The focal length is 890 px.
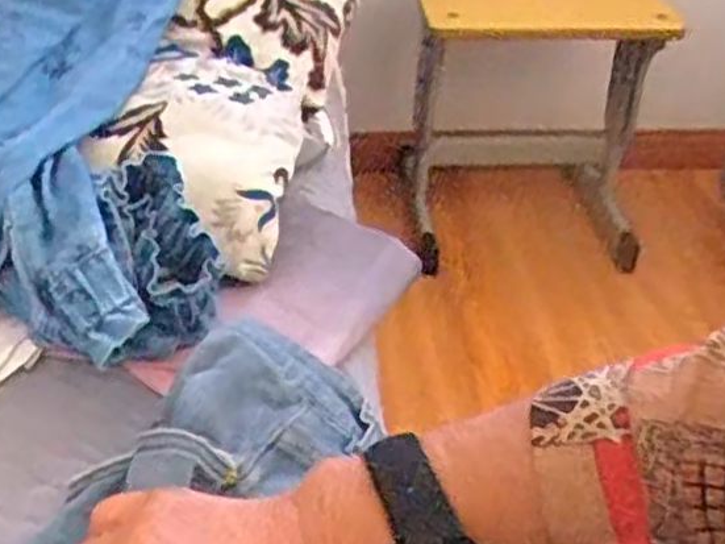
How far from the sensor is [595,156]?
1597mm

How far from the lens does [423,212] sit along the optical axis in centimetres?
153.0

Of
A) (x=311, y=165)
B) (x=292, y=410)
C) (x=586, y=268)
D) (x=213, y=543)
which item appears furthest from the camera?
(x=586, y=268)

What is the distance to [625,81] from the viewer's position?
56.60 inches

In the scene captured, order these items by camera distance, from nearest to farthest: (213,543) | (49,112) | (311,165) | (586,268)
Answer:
(213,543)
(49,112)
(311,165)
(586,268)

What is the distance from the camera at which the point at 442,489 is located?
352 millimetres

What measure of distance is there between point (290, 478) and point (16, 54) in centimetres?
39.1

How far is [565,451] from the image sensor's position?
34.0 centimetres

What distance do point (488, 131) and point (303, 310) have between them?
967 mm

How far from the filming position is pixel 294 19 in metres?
0.842

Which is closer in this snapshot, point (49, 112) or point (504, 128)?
point (49, 112)

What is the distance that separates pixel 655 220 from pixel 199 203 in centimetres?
96.8

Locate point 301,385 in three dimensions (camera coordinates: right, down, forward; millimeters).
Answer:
(-36, 66, 522)

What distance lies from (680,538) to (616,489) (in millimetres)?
26

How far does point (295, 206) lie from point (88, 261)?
0.265 m

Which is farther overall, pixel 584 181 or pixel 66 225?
pixel 584 181

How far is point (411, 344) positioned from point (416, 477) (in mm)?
875

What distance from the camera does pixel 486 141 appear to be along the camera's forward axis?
4.815 ft

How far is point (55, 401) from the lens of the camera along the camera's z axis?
55.1 centimetres

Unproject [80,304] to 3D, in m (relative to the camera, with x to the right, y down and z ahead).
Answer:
(-0.160, 0.019, 0.500)

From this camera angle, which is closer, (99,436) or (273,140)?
(99,436)

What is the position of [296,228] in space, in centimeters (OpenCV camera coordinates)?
(-5.2, -3.4, 69.7)

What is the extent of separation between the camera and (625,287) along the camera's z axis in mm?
1436
